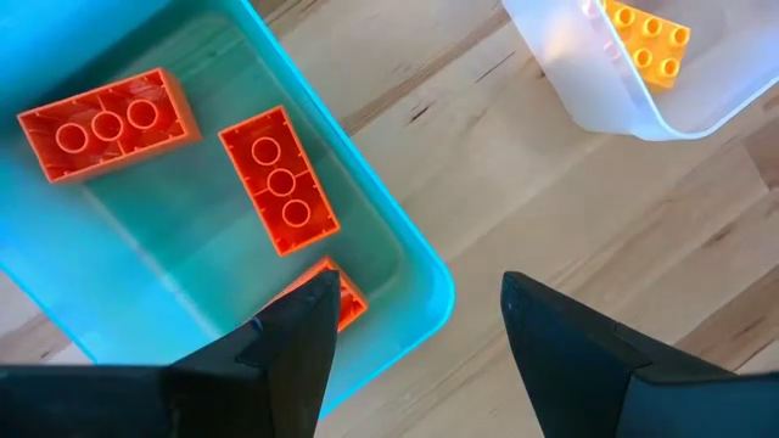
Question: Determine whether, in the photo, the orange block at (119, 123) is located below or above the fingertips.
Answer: above

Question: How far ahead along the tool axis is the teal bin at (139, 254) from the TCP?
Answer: 88 millimetres

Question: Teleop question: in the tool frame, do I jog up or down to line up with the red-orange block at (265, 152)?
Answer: up

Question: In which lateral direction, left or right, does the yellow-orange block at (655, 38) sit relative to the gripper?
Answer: right

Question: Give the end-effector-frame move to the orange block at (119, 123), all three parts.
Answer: left 135 millimetres, up 37 millimetres, forward 87 millimetres

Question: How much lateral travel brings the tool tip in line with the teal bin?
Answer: left 142 millimetres

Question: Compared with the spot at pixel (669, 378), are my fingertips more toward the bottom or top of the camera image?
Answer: top

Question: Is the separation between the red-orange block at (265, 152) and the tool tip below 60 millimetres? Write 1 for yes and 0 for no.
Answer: 0

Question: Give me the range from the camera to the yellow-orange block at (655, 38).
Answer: 200 millimetres

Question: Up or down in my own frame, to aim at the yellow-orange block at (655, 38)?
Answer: up

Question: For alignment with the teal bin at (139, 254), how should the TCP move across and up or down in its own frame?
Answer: left 142 millimetres, down 30 millimetres

